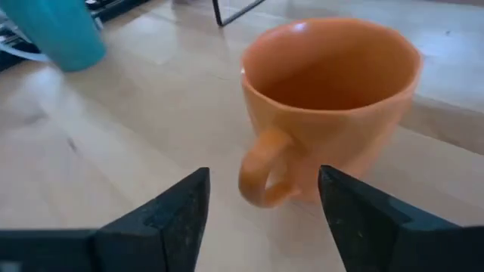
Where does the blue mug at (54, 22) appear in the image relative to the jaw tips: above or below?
above
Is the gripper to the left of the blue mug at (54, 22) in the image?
nope
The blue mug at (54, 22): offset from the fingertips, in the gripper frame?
261 millimeters left / 86 millimeters up / 261 millimeters forward
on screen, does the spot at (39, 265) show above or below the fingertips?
below
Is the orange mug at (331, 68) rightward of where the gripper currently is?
yep
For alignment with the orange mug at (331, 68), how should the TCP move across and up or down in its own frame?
50 millimeters right / 41 millimeters up
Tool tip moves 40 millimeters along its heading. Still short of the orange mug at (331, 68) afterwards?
yep
